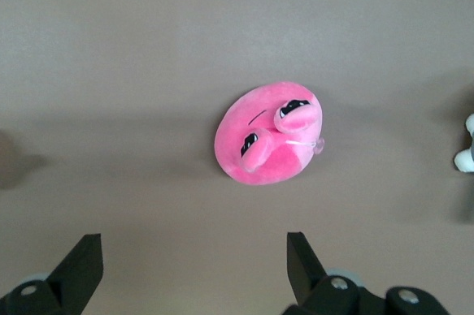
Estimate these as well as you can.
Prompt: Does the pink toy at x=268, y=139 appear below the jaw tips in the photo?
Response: no

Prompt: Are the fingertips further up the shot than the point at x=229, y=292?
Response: yes

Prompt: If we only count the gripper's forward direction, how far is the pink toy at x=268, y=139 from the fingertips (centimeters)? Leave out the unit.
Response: 25.2

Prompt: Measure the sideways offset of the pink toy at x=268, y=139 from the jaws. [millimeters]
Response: 83 to the right

